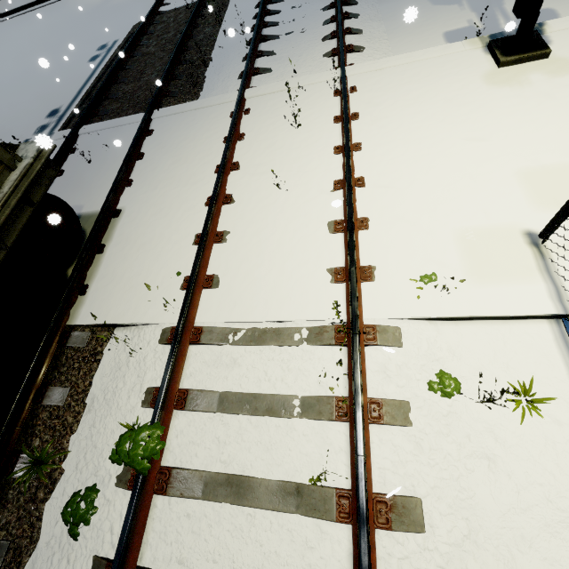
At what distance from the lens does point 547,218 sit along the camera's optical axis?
127 inches

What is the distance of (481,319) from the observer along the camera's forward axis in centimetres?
300

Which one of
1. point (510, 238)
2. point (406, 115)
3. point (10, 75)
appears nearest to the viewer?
point (510, 238)

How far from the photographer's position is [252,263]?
391 centimetres

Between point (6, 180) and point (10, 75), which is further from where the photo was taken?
point (10, 75)

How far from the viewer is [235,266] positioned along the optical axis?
3.95m

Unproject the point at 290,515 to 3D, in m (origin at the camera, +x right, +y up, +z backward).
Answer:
(0.05, -2.05, -2.53)

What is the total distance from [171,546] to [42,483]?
1852 millimetres

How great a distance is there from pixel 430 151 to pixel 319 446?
4125 mm

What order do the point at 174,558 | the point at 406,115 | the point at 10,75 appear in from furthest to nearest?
the point at 10,75
the point at 406,115
the point at 174,558

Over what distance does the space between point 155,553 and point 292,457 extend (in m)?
1.51

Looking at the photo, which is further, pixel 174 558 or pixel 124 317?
pixel 124 317

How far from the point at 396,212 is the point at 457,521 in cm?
322

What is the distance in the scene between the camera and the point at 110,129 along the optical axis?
22.3 ft

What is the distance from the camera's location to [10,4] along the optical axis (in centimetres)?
1834

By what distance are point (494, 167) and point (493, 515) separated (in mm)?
3820

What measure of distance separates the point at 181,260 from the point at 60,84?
10.7 meters

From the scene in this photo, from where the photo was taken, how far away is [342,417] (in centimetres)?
272

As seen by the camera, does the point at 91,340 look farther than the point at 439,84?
No

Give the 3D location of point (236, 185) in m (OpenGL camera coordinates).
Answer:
(-0.81, 1.66, -4.75)

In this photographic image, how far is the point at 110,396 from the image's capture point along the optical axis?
11.7 feet

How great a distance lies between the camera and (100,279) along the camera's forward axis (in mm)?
4445

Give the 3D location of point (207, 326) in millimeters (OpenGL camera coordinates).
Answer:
(-970, -533, -3588)
